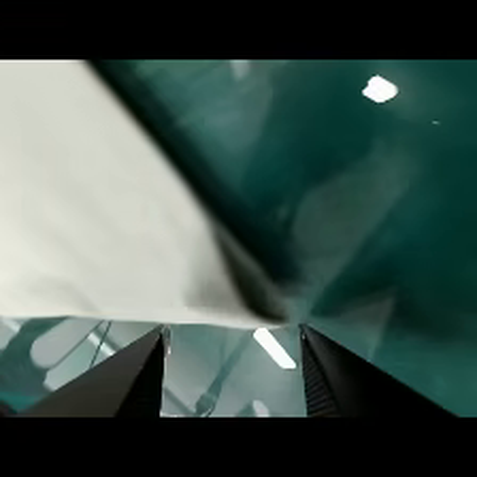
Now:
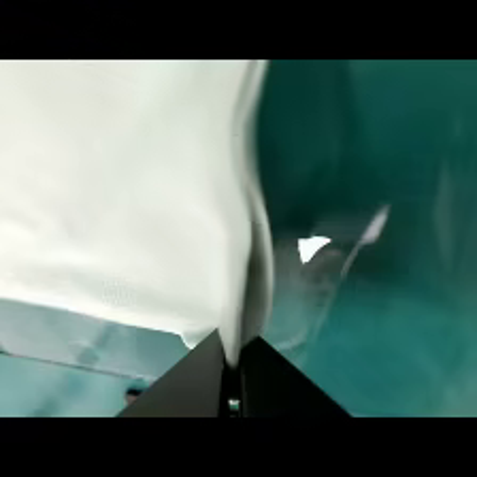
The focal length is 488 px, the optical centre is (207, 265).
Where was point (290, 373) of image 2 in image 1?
on the gripper
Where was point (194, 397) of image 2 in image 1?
on the gripper
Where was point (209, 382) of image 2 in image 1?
on the gripper
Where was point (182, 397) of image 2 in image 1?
on the gripper
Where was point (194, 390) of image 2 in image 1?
on the gripper
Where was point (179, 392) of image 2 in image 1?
on the gripper
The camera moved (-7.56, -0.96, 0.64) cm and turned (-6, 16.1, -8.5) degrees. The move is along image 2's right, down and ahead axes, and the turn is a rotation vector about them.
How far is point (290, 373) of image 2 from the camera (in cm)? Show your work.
Same point in image 1: it moves with the camera, so can't triangulate
Depth by eye ~ 12.6 cm
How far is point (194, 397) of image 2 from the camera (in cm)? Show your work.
Same point in image 1: it moves with the camera, so can't triangulate
Depth by eye ~ 11.3 cm
